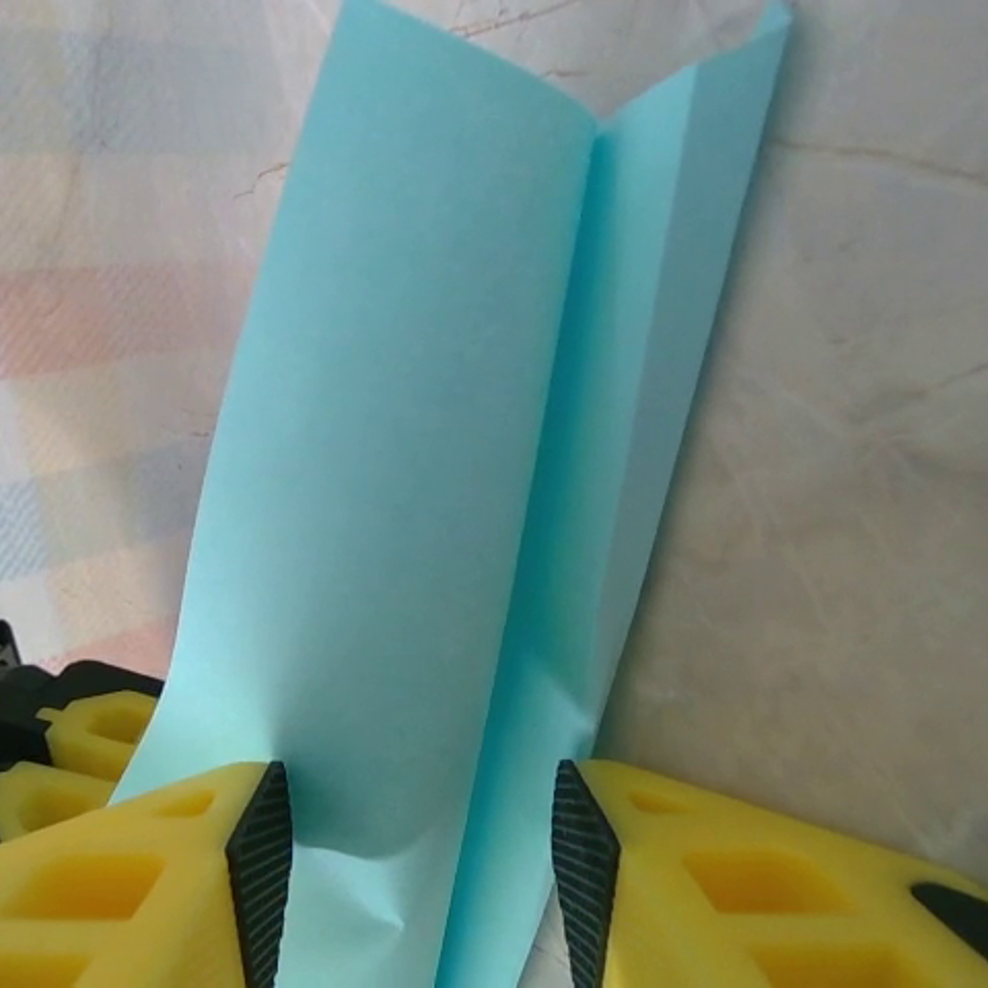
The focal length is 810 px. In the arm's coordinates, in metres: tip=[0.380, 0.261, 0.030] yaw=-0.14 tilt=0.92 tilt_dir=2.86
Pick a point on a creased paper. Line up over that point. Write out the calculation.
Creased paper: pixel (418, 412)
Going straight down, the gripper lands at: (434, 794)
Gap right in the image ~ -0.001 m
Gap up in the image ~ 0.045 m
Image right, in the arm's axes = (cos(yaw), sin(yaw)) = (cos(-0.14), sin(-0.14)) = (0.990, -0.140)
Image up, in the arm's axes = (-sin(yaw), cos(yaw)) = (0.140, 0.990)
Move = gap right * image right + gap up * image up = -0.001 * (0.990, -0.140) + 0.045 * (0.140, 0.990) = (0.005, 0.045) m
New position = tip + move = (0.380, 0.261) + (0.005, 0.045) = (0.385, 0.306) m
Length of the move = sqrt(0.005**2 + 0.045**2) = 0.045 m
Already lined up (within 0.02 m)? 0.045 >= 0.02, so no
